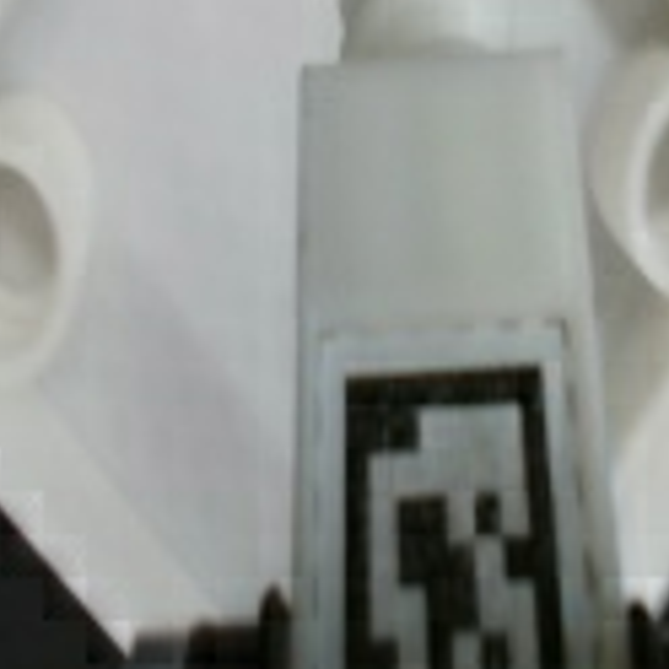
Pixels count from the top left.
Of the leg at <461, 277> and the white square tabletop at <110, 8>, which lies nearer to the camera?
the leg
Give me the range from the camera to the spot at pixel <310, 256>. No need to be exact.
about 9cm
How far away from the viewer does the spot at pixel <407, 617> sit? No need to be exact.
about 8cm
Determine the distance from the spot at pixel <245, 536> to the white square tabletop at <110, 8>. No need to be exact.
about 9cm
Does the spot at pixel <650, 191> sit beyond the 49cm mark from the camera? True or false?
false
